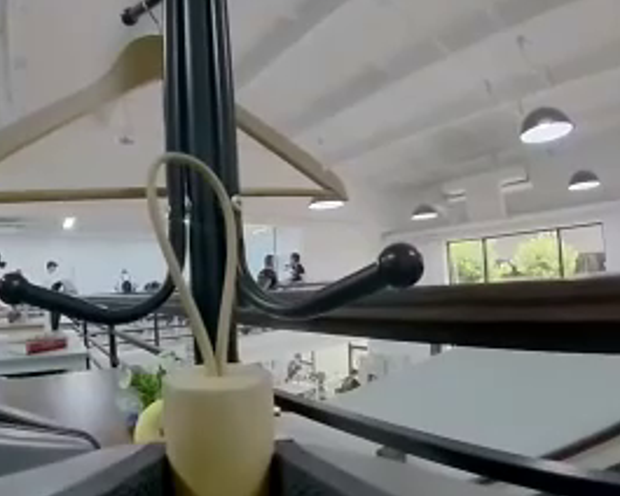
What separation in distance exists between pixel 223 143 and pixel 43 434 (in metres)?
0.202

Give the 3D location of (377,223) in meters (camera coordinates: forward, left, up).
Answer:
(6.108, -1.145, 0.414)

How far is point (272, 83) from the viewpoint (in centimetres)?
421.8

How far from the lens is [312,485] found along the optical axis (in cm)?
8.0

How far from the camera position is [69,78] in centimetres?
310.1

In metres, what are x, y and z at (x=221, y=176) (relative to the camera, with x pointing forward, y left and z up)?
(0.230, 0.058, 0.049)

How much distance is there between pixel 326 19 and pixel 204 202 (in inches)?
151.70

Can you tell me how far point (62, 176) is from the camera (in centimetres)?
22.6

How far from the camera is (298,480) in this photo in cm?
8.5

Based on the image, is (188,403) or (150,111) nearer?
(188,403)

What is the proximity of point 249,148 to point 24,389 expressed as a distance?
1.164 meters

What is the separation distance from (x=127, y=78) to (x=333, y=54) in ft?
13.574

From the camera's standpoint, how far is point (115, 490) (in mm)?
64

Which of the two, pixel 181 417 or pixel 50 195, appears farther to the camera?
pixel 50 195

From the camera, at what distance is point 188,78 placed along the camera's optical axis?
0.237m

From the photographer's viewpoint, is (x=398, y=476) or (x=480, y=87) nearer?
(x=398, y=476)

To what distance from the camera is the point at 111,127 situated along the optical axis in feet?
0.842

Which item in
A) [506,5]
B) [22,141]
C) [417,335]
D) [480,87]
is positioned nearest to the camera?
[22,141]

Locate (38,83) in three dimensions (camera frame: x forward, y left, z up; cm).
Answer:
(294.8, 283.5, 190.1)

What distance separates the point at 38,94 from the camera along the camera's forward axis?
3.121 m

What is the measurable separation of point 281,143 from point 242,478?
13.73 inches

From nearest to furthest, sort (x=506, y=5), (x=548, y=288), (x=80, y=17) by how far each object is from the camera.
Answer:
(x=548, y=288) → (x=80, y=17) → (x=506, y=5)

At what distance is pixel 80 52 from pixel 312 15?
7.700ft
